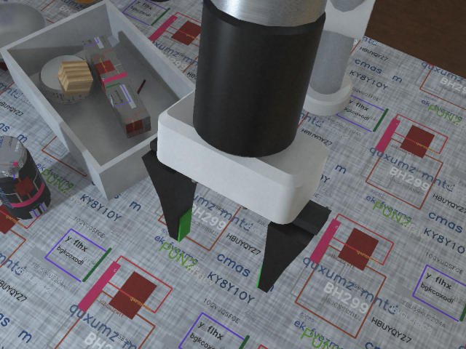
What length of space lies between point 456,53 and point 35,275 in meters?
1.667

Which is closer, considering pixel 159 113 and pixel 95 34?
pixel 159 113

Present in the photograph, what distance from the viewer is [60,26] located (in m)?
0.875

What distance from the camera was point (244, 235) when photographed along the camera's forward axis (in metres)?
0.755

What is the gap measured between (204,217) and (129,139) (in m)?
0.182

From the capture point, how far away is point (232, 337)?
67.6 cm

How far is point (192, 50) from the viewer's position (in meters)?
0.951

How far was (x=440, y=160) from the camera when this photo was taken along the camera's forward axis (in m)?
0.835

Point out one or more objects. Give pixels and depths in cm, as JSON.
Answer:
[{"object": "block", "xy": [75, 78], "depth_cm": 80.5}]

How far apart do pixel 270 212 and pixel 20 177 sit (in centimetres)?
49.1

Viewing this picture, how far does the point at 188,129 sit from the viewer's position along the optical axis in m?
0.287

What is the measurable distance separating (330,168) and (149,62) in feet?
1.144

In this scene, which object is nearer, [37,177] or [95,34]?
[37,177]

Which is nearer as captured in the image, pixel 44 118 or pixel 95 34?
pixel 44 118

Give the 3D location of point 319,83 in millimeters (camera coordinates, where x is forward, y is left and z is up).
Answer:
(841, -138, 146)

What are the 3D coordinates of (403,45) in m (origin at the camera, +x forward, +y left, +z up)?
(1.883, -0.607, 0.461)

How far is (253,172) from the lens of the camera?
0.896 ft

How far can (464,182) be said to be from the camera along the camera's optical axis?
814 mm
